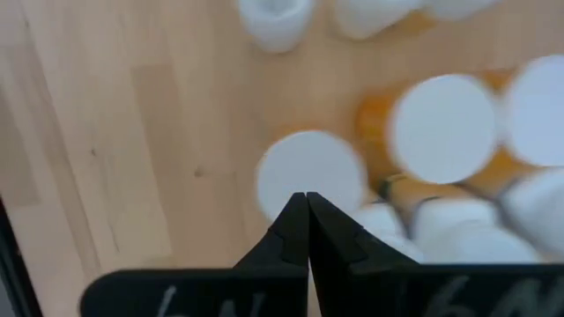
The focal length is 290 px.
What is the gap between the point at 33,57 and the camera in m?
0.308

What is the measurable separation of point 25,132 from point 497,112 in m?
0.433

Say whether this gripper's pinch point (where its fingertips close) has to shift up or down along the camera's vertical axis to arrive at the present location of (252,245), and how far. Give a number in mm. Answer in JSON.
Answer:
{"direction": "down", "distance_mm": 89}

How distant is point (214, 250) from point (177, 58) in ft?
0.750

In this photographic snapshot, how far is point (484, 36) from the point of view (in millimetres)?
306

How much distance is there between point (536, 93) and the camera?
114 millimetres

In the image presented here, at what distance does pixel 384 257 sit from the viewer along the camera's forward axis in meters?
0.062

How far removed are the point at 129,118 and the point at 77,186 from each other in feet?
0.351

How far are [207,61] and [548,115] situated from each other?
0.931ft

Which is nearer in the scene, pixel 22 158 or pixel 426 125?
pixel 426 125

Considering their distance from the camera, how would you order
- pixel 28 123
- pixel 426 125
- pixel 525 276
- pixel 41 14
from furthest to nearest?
pixel 28 123
pixel 41 14
pixel 426 125
pixel 525 276

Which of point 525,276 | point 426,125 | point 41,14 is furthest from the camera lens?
point 41,14

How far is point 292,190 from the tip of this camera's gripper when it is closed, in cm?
1.6

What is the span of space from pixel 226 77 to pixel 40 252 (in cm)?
32.0

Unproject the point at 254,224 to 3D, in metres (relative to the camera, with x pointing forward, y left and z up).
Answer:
(0.348, 0.032, -0.080)

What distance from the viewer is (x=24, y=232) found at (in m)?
0.351

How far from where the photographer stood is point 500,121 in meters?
0.115

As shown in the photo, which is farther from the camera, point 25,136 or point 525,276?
point 25,136

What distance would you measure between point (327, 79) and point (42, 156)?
33.9 centimetres

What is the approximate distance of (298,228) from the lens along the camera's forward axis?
2.97 inches

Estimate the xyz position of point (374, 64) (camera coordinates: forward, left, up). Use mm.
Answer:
(311, -101, 101)

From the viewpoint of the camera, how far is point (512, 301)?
1.43 inches

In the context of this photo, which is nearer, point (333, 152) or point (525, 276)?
point (525, 276)

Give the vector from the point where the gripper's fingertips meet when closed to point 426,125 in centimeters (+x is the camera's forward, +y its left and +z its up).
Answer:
(0.5, -4.8, 3.2)

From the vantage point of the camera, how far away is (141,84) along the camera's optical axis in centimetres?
31.4

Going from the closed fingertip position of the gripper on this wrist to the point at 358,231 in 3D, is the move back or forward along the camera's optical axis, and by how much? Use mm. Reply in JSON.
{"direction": "back", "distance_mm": 35}

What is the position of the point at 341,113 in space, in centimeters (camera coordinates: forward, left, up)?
(32.2, -6.8, 5.0)
